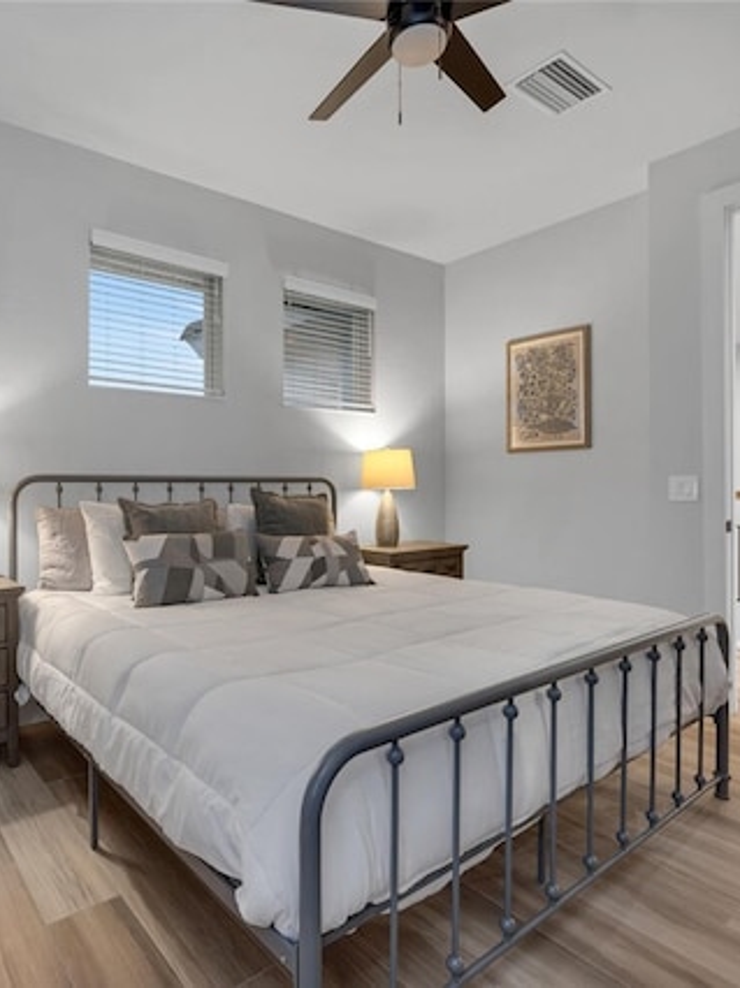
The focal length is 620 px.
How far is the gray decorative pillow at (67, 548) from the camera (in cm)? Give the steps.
Edges: (62, 506), (65, 591)
Physical size: about 38.5 cm
Size in pixels = sqrt((65 - 62)^2 + (591 - 506)^2) = 85 px
Depth = focal length * physical size / size in pixels = 620 * 38.5 / 85 = 280.8 cm
